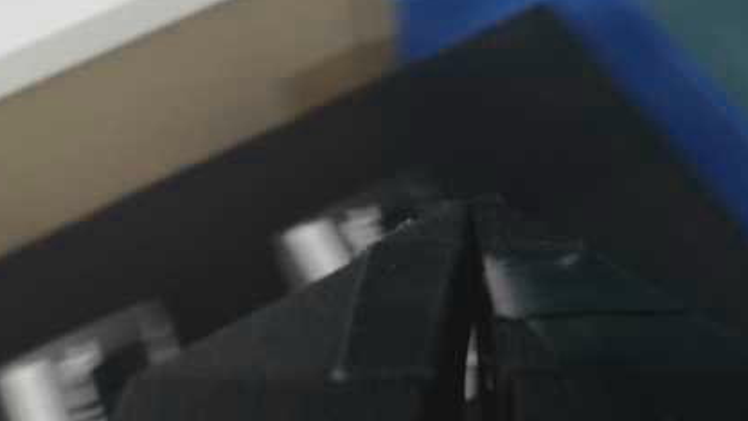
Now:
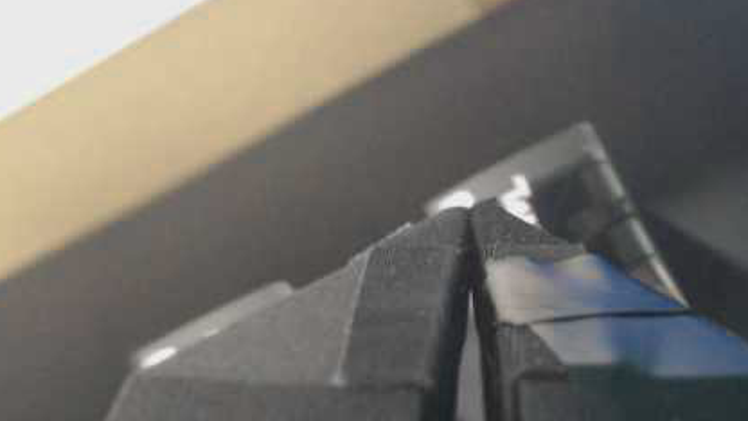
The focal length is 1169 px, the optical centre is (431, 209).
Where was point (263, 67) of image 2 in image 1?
[97, 150]
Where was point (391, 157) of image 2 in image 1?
[208, 238]
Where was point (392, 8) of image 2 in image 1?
[219, 106]
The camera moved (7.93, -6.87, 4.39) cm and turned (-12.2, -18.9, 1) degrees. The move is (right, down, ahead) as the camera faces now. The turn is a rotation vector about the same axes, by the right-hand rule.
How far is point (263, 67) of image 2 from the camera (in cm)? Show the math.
Same point in image 1: (97, 150)
Lens distortion: small
Corrected for the turn = (97, 150) rotated by (12.2, 18.9, -1) degrees = (485, -99)
Parallax in x = 485 - 263 = 222 px
Pixels from centre = 485 - 431 = 54 px
Depth = (focal length * move right - pixels from centre * move ahead) / parallax = (1169 * 7.93 - 54 * 4.39) / 222 = (9270.17 - 237.06) / 222 = 9033.11 / 222 = 40.7 cm
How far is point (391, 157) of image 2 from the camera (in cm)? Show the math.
Same point in image 1: (208, 238)
Lens distortion: small
Corrected for the turn = (208, 238) rotated by (12.2, 18.9, -1) degrees = (597, -15)
Parallax in x = 597 - 391 = 206 px
Pixels from centre = 597 - 431 = 166 px
Depth = (focal length * move right - pixels from centre * move ahead) / parallax = (1169 * 7.93 - 166 * 4.39) / 206 = (9270.17 - 728.74) / 206 = 8541.43 / 206 = 41.5 cm
